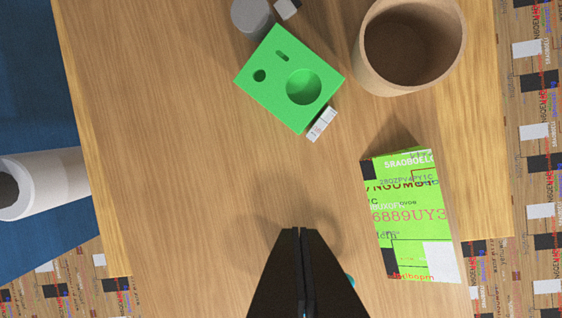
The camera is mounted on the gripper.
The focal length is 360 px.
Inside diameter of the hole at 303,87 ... 4 cm
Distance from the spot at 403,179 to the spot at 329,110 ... 12 cm
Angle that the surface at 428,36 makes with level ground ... 89 deg
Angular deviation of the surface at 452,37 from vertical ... 0 deg
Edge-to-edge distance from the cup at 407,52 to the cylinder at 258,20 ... 10 cm
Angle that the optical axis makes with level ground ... 80 deg
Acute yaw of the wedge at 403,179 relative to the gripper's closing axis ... 74 deg
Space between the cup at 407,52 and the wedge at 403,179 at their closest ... 6 cm
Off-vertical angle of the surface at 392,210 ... 59 deg
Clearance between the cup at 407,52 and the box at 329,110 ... 4 cm
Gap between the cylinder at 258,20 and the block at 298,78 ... 1 cm
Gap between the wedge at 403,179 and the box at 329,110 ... 6 cm
